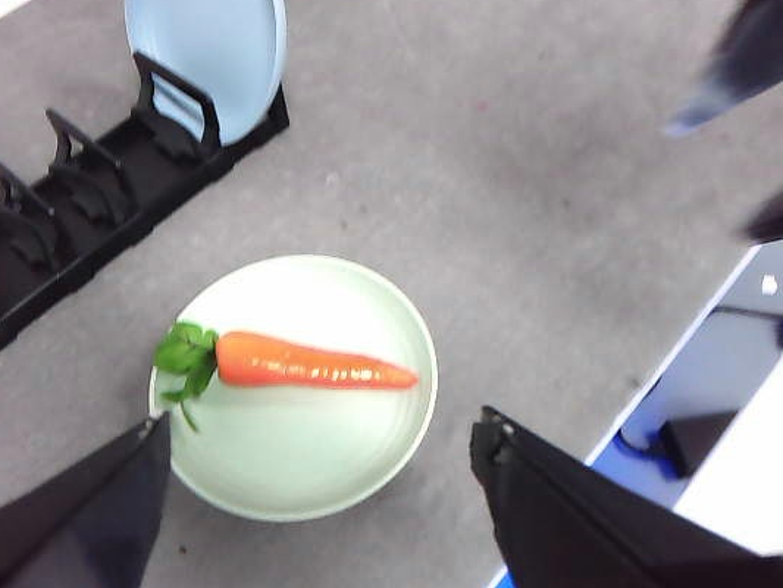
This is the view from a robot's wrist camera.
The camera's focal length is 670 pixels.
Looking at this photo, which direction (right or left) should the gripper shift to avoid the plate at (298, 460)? Right.
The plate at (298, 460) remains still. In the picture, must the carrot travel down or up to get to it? Down.
